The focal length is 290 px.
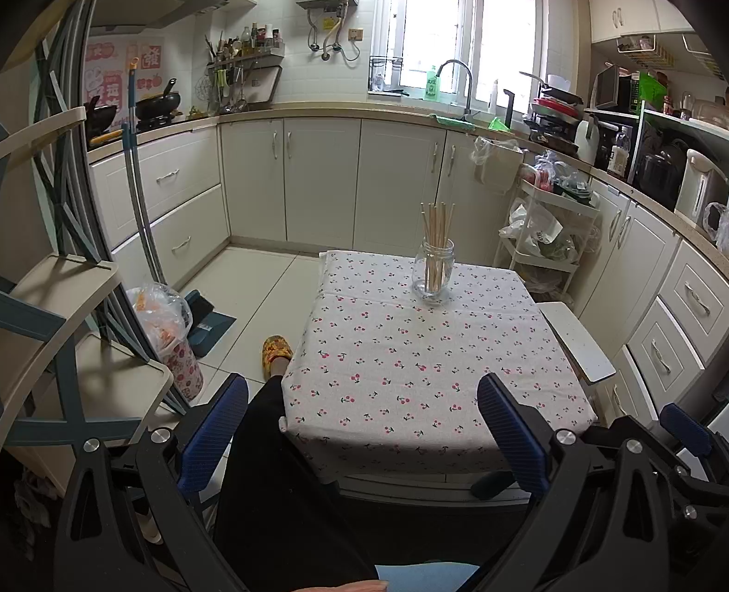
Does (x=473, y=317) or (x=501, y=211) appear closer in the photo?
(x=473, y=317)

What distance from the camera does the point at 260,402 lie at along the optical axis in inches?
15.03

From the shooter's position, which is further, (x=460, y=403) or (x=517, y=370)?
(x=517, y=370)

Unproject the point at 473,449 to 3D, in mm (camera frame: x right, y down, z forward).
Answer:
(153, 215, 337)

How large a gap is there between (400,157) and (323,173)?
367 mm

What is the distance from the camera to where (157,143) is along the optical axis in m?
0.788

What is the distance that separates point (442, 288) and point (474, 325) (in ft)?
0.373

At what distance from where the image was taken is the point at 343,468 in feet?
1.204

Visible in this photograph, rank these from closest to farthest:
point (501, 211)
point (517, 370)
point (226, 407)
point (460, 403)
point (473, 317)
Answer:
point (226, 407) → point (460, 403) → point (517, 370) → point (473, 317) → point (501, 211)

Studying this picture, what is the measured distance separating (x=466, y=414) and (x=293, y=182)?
1285 millimetres

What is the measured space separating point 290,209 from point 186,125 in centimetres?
70.6

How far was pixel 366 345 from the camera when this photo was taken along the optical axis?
0.484 m

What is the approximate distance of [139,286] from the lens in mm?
894

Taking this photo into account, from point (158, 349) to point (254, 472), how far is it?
20.56 inches

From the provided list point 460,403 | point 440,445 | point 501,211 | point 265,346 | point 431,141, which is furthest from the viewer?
point 501,211

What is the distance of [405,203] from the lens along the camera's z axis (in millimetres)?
1278

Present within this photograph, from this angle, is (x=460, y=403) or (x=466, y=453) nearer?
(x=466, y=453)

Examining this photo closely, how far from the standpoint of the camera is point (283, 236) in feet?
4.927

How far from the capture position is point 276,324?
111.3 cm

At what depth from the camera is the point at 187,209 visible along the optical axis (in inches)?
43.89

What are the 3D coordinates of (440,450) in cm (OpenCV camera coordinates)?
(10.4, 20.9, 33.8)

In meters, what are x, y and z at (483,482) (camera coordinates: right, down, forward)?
(0.318, 0.493, 0.590)

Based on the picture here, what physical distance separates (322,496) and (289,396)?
5.96 inches
